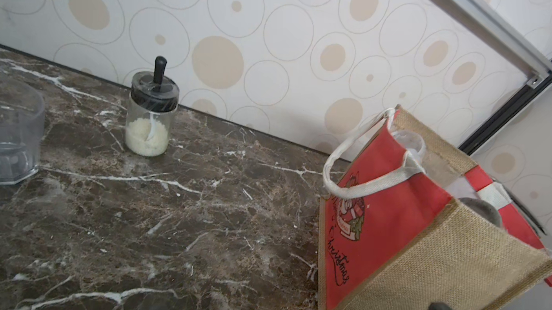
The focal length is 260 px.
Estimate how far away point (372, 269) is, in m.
0.34
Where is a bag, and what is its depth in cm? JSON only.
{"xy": [409, 251], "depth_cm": 29.6}
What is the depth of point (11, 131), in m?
0.28
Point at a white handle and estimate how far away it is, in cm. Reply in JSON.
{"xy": [409, 167], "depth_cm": 30.6}
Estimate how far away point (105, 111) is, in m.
0.45
